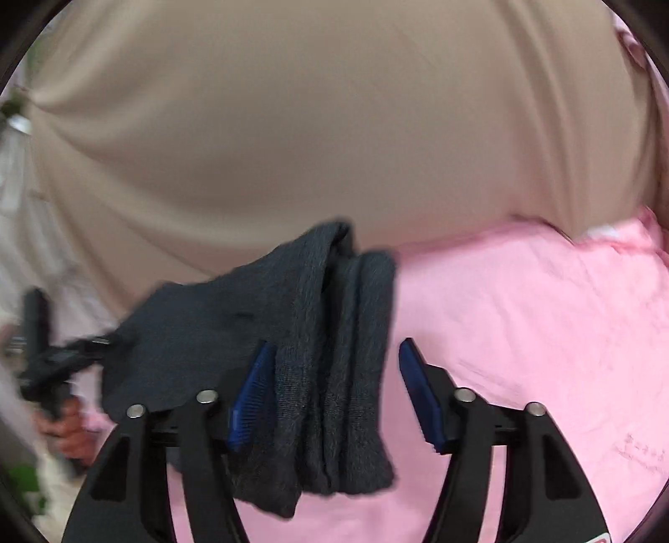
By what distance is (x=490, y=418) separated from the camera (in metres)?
0.061

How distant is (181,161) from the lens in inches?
11.13

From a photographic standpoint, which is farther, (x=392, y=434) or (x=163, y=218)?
(x=163, y=218)

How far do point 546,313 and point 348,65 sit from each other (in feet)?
1.183

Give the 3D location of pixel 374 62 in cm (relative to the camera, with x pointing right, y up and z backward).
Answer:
(3.4, 20.8, -18.1)

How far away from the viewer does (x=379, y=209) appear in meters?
0.308

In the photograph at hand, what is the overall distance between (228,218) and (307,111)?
0.191 metres

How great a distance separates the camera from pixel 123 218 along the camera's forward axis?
39.4 cm

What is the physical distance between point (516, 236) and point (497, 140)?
0.183 m

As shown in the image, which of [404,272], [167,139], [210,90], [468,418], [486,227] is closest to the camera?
[468,418]

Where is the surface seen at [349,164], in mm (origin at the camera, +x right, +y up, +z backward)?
(11, 126, -264)

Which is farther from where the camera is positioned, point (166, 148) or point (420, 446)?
point (166, 148)

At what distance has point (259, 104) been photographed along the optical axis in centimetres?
22.0

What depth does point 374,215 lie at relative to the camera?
316 mm

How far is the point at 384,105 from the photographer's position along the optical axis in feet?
0.699

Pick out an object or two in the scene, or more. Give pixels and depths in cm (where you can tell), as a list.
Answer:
- pink sheet [542,333]: 23.3 cm
- pants [330,354]
- beige curtain [334,125]: 23.4 cm

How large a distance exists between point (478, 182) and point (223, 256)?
16.00 inches

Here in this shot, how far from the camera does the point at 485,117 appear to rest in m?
0.206
